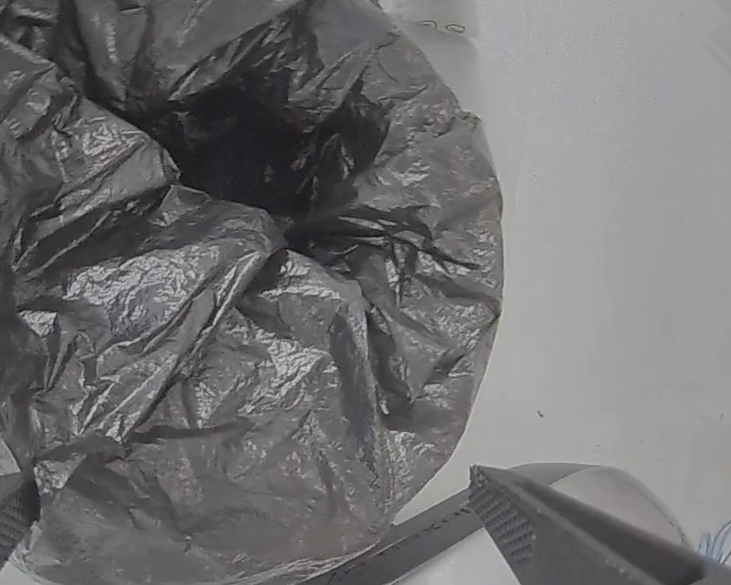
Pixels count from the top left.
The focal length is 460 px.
How far into the scene is the spot at 542,414, counting from the camera (inches)? Round it.
about 20 in

Camera-to-spot at 538,257 range (inches)? Round it.
about 20 in

How far back from the lens is the spot at 393,233 (inches)? Round it.
about 6 in

Give me the depth of the spot at 481,433. Answer in inches. Round it.
about 19 in

